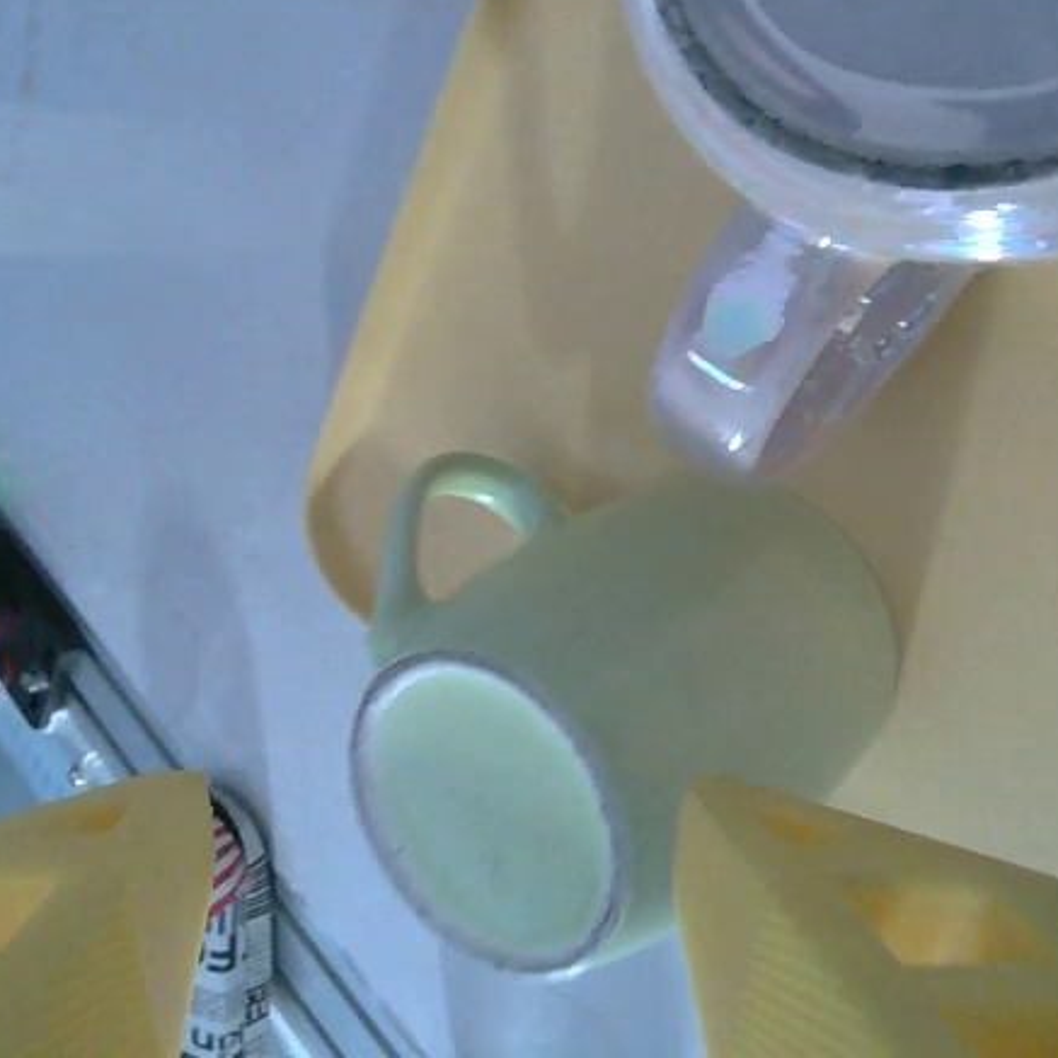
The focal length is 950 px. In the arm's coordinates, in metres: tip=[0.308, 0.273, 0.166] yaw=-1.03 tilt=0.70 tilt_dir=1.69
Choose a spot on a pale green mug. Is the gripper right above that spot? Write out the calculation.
Pale green mug: pixel (686, 633)
Where the gripper would land: (857, 526)
Gap right in the image ≈ -0.010 m
Gap up in the image ≈ -0.007 m
Image right, in the arm's axes = (cos(yaw), sin(yaw)) = (cos(-1.03), sin(-1.03)) = (0.515, -0.857)
Image up, in the arm's axes = (-sin(yaw), cos(yaw)) = (0.857, 0.515)
Move = gap right × image right + gap up × image up = -0.010 × (0.515, -0.857) + (-0.007) × (0.857, 0.515) = (-0.011, 0.005) m
New position = tip + move = (0.308, 0.273) + (-0.011, 0.005) = (0.297, 0.278) m
Distance to move = √((-0.011)² + 0.005²) = 0.012 m
Lined up (within 0.02 m)? 0.012 < 0.02, so yes
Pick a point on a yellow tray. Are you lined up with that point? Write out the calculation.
Yellow tray: pixel (1020, 487)
Where the gripper would land: (857, 526)
Gap right in the image ≈ 0.030 m
Gap up in the image ≈ 0.013 m
Image right, in the arm's axes = (cos(yaw), sin(yaw)) = (cos(-1.03), sin(-1.03)) = (0.515, -0.857)
Image up, in the arm's axes = (-sin(yaw), cos(yaw)) = (0.857, 0.515)
Move = gap right × image right + gap up × image up = 0.030 × (0.515, -0.857) + 0.013 × (0.857, 0.515) = (0.027, -0.019) m
New position = tip + move = (0.308, 0.273) + (0.027, -0.019) = (0.335, 0.254) m
Distance to move = √(0.027² + (-0.019)²) = 0.033 m
Lined up (within 0.02 m)? 0.033 ≥ 0.02, so no
